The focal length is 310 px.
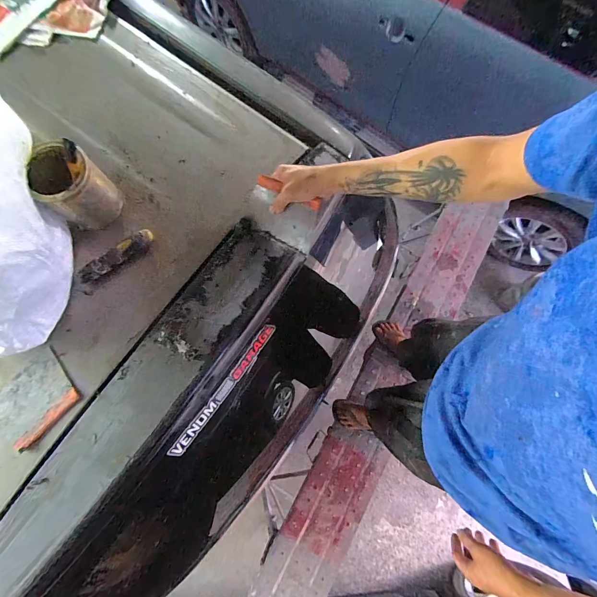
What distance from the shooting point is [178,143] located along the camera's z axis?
2.021 ft

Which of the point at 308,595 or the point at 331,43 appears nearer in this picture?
the point at 308,595

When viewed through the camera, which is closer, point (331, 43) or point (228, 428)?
point (228, 428)

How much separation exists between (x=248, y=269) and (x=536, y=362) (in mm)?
429

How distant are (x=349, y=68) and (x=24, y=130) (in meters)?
2.119

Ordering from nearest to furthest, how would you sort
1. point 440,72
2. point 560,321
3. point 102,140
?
1. point 560,321
2. point 102,140
3. point 440,72

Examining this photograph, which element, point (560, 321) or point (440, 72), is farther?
point (440, 72)

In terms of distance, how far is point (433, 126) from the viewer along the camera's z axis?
2068mm

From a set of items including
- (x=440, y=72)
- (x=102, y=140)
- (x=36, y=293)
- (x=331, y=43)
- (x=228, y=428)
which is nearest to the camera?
(x=36, y=293)

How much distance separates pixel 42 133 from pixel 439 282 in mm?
1410

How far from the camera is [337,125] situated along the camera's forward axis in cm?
70.9

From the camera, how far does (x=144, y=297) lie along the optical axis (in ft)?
1.785

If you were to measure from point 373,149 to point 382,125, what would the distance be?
0.187 m

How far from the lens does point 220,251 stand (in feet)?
1.878

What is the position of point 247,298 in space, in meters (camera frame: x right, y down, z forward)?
(-0.090, 0.000, 0.554)

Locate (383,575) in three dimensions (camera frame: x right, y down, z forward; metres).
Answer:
(0.534, 1.734, 1.973)

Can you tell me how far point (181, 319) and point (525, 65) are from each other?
1.943m

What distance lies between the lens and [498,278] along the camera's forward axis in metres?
2.364

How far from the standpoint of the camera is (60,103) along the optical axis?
606 mm

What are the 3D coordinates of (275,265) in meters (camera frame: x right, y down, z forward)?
(-0.042, -0.059, 0.569)

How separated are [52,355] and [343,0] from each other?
82.85 inches

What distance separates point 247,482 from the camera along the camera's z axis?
1.065m

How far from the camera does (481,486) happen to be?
42.7cm
